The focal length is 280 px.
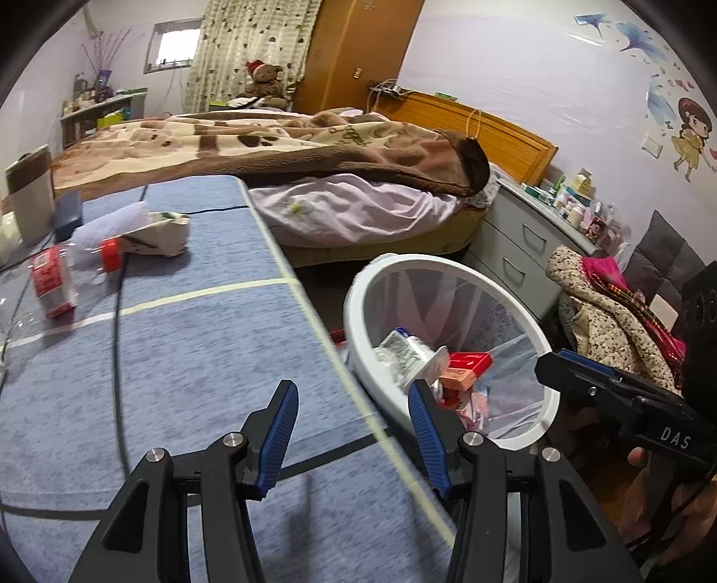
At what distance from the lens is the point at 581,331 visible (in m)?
0.442

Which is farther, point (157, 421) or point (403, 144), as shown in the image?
point (403, 144)

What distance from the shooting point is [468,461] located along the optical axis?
0.226 ft

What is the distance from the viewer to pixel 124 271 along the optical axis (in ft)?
0.635

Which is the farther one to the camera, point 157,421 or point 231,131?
point 231,131

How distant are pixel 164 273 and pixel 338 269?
829 mm

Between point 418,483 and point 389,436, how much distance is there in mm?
37

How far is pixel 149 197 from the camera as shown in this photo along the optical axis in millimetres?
289

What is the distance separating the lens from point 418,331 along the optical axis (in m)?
0.383

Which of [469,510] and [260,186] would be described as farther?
[260,186]

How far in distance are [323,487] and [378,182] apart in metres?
0.698

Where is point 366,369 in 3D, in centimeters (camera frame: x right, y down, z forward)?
(0.8, 3.8, 19.1)

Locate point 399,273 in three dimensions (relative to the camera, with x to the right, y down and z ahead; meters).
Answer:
(0.051, -0.047, 0.310)

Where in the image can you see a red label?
[49,280]

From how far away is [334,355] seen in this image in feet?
0.652

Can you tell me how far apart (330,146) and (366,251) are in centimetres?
28.8

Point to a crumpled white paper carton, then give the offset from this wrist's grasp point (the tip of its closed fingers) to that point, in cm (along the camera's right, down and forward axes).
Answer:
(157, 232), offset (-17.8, -10.9, 6.3)

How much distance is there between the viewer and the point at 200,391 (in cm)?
15.1

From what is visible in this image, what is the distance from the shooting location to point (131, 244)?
191 millimetres
